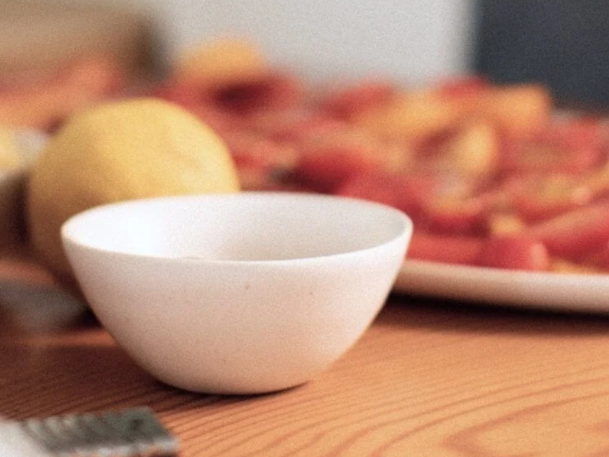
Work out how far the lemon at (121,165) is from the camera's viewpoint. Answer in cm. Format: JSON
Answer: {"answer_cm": 81.0}
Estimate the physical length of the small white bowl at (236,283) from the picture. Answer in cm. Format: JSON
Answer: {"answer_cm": 8.6}
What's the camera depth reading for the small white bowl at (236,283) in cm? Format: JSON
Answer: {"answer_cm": 71.4}
